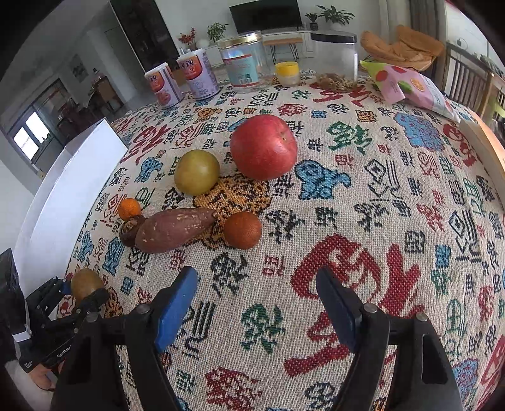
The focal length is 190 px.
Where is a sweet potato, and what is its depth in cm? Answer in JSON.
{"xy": [177, 229], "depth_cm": 16.6}
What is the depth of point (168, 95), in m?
0.378
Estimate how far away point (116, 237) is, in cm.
22.2
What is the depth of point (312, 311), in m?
0.131
